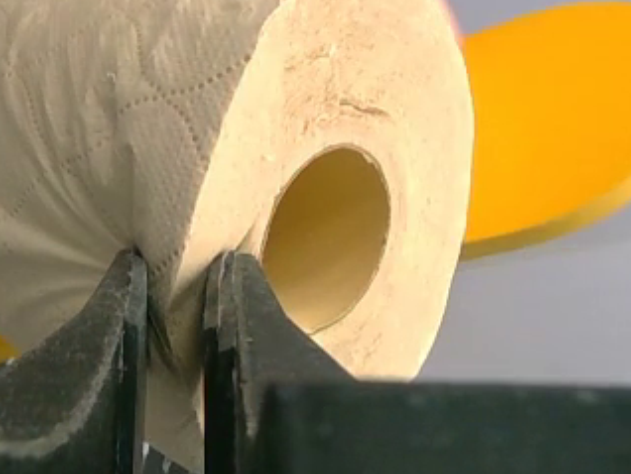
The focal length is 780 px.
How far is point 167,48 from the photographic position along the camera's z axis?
0.13 meters

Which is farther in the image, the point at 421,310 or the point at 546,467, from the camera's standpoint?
the point at 421,310

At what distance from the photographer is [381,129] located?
166 millimetres

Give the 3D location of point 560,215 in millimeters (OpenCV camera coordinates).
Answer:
(113, -11, 378)

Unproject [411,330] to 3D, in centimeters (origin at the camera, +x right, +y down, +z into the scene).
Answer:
(2.3, 2.3, 19.9)

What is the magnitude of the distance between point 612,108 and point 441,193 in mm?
253

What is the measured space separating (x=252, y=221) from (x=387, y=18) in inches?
1.97

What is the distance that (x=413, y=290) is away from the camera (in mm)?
196

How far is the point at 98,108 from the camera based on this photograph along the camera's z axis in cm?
13.6

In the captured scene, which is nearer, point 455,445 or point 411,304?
point 455,445

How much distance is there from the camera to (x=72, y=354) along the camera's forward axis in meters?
0.09

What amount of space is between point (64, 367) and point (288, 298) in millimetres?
94

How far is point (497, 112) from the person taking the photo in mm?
454

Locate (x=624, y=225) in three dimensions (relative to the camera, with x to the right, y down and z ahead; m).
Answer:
(0.327, -0.014, 0.873)

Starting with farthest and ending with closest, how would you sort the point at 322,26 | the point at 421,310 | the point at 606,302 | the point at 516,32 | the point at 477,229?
1. the point at 606,302
2. the point at 516,32
3. the point at 477,229
4. the point at 421,310
5. the point at 322,26

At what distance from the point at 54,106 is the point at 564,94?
35.0 cm

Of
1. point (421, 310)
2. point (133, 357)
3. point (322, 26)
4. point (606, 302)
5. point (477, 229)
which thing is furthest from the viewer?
point (606, 302)

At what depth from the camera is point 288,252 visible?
183 millimetres

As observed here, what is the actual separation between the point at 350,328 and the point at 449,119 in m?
0.05

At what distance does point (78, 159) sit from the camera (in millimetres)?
137

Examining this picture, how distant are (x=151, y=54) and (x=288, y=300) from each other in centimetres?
6.7

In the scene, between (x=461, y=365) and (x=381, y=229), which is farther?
(x=461, y=365)

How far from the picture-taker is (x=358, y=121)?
158 millimetres
